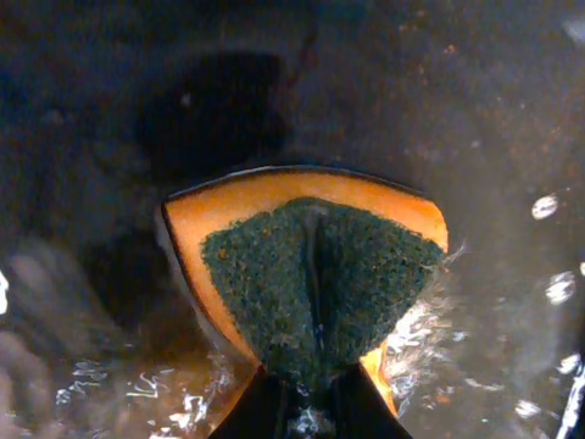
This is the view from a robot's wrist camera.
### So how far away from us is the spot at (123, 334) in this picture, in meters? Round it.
0.09 meters

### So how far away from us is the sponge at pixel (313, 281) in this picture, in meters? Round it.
0.08 meters

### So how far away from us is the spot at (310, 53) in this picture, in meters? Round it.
0.08 meters

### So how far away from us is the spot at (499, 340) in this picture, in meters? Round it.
0.11 meters

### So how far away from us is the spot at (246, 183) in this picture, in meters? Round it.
0.08 meters

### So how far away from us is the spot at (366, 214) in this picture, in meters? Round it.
0.08 meters

